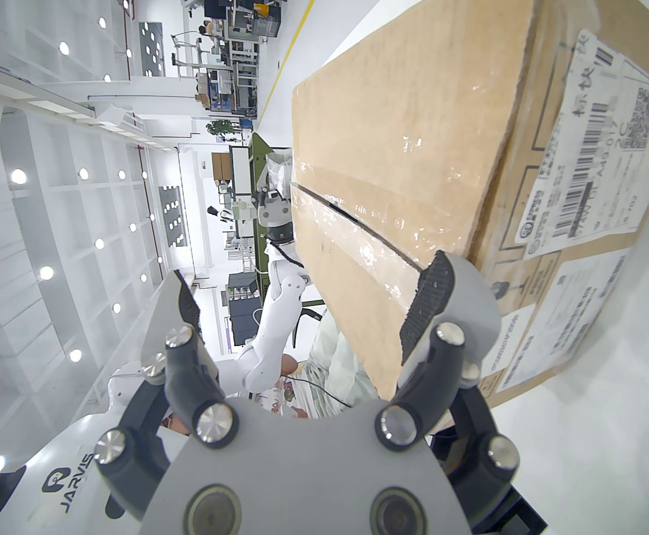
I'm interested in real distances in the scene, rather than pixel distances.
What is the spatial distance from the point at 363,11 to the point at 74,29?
519.0cm

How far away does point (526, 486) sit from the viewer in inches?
8.43

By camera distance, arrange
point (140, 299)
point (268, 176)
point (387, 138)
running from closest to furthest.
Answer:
point (387, 138) → point (268, 176) → point (140, 299)

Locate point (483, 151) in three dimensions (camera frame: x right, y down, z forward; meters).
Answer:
(0.059, -0.037, 0.080)

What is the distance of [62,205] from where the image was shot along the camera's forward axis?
3692mm

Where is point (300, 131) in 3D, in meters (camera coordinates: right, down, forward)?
(-0.019, -0.153, 0.292)

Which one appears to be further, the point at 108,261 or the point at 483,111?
the point at 108,261

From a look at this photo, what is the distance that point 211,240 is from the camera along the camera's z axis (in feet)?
21.23

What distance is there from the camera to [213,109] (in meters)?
5.17

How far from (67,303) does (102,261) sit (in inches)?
43.98

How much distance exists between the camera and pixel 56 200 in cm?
357.5

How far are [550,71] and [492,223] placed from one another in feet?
0.17

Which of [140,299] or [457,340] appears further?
[140,299]

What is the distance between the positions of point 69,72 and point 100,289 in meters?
3.79

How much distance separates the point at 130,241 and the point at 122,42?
4288mm

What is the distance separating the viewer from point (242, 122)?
218.82 inches

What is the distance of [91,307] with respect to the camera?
4.18m

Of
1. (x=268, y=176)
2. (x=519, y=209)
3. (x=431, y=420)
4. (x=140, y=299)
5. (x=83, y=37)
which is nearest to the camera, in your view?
(x=431, y=420)

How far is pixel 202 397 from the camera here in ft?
0.21

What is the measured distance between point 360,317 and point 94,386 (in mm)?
5776

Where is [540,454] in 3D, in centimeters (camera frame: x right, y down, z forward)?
(21.9, 19.1, 20.4)

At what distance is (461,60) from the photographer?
8.1 centimetres

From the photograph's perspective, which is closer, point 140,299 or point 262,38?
point 262,38
